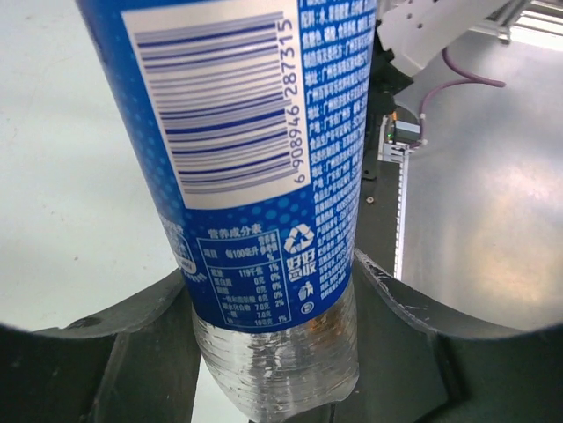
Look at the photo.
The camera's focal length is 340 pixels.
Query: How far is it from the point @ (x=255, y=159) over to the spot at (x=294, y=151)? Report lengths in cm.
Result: Roughly 0.8 cm
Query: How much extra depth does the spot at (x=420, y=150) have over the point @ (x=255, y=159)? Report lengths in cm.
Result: Roughly 45.7 cm
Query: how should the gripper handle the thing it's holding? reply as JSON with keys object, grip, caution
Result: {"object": "blue and silver printed container", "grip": "keep both black fingers on opposite sides of the lower part with moderate, even force", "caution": "don't squeeze hard enough to dent it, and keep it upright and move smoothly in case there's liquid inside"}
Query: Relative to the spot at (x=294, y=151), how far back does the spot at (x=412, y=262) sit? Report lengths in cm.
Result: Roughly 39.3 cm
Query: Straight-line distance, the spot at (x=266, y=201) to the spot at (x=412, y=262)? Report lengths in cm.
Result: Roughly 43.2 cm
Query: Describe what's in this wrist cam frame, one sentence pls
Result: A blue and silver container with a white barcode panel and Chinese text is held upright between two black gripper fingers, with a white surface on the left and a grey floor and some equipment with a cable in the background on the right.
